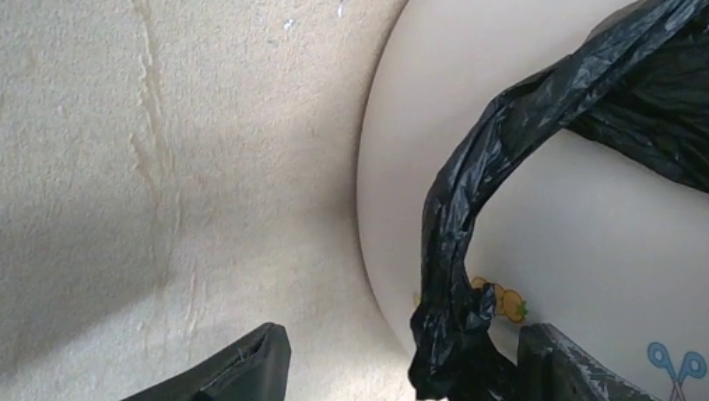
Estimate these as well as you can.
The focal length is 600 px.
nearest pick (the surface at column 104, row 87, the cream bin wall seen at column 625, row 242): the cream bin wall seen at column 625, row 242
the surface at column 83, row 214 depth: 5.9 inches
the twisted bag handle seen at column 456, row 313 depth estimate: 5.4 inches
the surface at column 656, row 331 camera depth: 4.6 inches
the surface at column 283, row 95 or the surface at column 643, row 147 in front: the surface at column 643, row 147
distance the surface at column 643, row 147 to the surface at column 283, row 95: 4.1 inches
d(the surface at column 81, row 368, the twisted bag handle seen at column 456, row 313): 3.7 inches
